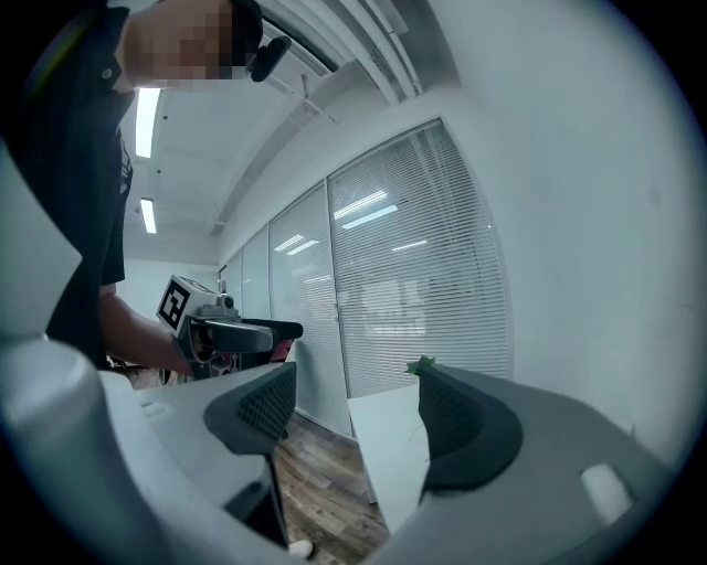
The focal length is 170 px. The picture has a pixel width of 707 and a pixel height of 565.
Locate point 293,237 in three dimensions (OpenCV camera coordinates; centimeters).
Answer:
(-66.9, -48.0, 174.1)

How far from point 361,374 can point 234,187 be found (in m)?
3.67

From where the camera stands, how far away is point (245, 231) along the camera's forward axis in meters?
2.66

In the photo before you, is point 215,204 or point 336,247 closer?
point 336,247

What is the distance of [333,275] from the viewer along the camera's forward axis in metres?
1.35

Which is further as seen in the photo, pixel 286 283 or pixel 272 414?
pixel 286 283

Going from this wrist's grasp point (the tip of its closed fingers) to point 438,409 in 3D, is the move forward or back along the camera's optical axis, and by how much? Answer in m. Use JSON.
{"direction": "back", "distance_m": 0.042}

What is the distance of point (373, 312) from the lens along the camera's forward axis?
3.721 feet

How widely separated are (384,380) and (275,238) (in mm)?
1964

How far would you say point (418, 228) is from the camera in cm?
97.7

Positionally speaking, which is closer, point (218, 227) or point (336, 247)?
point (336, 247)

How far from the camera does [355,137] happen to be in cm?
127.6

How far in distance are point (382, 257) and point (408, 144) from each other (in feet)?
2.95

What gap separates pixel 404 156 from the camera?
102.5 centimetres

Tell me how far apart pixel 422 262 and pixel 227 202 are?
13.435ft

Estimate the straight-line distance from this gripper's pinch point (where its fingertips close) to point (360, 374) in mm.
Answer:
1248

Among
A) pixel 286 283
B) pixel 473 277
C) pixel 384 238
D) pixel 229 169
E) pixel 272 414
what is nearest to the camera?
pixel 272 414

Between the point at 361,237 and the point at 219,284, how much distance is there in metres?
4.77

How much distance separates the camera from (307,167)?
1.66 m

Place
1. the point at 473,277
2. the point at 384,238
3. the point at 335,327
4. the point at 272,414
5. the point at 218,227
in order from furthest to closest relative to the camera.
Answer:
the point at 218,227
the point at 335,327
the point at 384,238
the point at 473,277
the point at 272,414

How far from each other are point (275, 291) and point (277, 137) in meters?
2.28

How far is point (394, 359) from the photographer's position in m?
1.02

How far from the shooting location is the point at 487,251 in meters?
0.75

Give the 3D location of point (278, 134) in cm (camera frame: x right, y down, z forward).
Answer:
(-110.7, -217.0, 185.5)

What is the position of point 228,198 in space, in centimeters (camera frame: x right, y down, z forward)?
(-257.9, -170.8, 272.8)

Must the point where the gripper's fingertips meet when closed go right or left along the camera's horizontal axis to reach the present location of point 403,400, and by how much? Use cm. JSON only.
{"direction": "right", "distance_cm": 21.6}

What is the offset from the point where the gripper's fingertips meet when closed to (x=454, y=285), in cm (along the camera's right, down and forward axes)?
(56.5, -3.2, 74.2)
